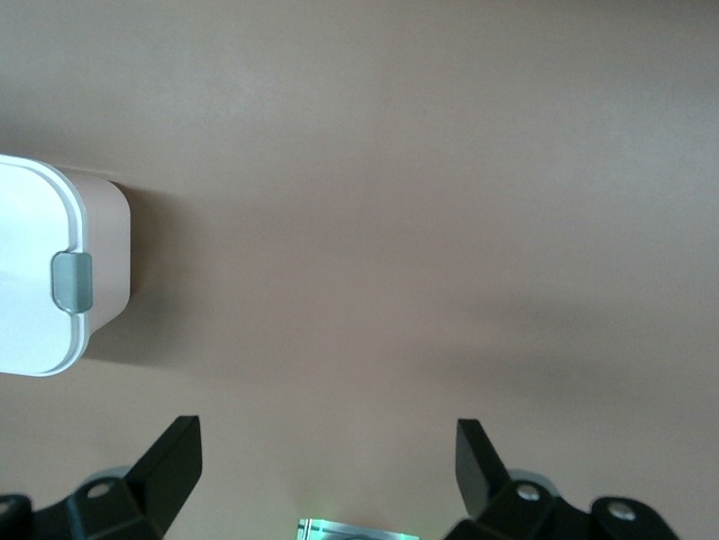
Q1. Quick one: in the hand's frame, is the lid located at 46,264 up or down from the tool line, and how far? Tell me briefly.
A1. Target offset 3.4 cm up.

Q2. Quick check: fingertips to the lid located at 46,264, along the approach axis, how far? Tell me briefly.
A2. 29.1 cm more.

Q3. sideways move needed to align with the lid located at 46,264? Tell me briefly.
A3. That's 31.4 cm left.

